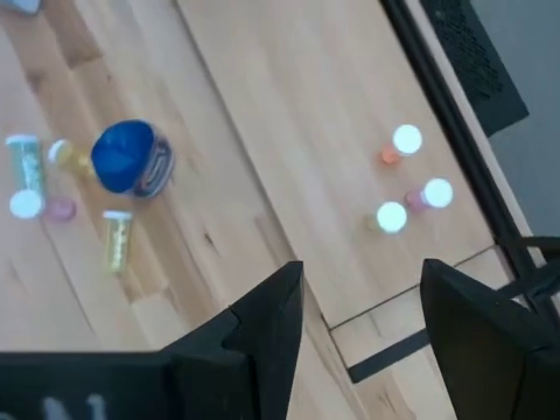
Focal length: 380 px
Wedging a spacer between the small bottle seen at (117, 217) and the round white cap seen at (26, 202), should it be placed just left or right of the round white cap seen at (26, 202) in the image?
right
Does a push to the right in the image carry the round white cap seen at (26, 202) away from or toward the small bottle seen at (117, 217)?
toward
